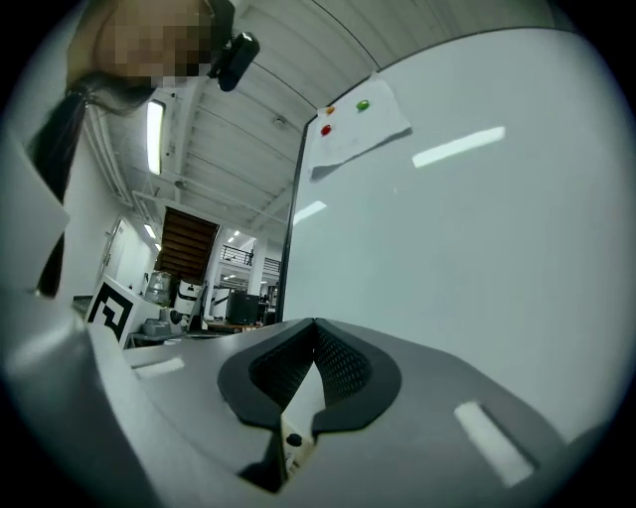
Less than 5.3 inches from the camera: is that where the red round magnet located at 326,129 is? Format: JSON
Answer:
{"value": false}
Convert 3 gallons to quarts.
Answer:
12 quarts
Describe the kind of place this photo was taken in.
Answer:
It looks like a large indoor workspace or lab with a high white ceiling and equipment in the background.
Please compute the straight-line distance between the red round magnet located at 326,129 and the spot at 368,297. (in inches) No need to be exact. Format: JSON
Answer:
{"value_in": 13}
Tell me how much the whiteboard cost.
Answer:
I can't tell what the whiteboard cost from the photo.
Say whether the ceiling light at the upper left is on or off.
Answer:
The ceiling light is on, glowing bright white.
